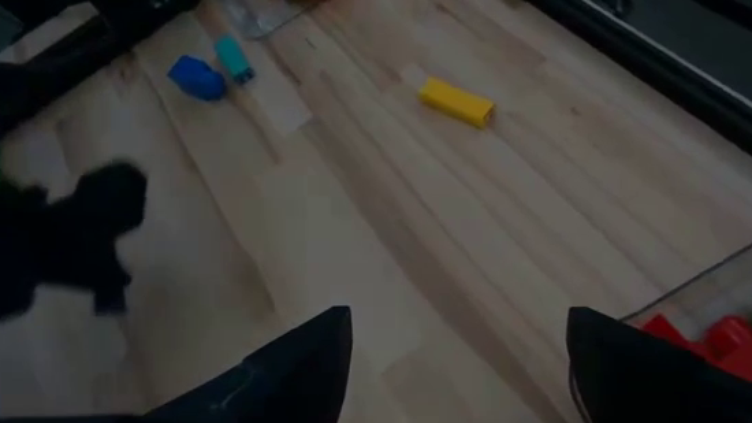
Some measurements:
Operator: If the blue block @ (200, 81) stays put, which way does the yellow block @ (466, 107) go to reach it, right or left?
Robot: Left
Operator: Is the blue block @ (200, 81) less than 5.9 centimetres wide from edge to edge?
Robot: Yes
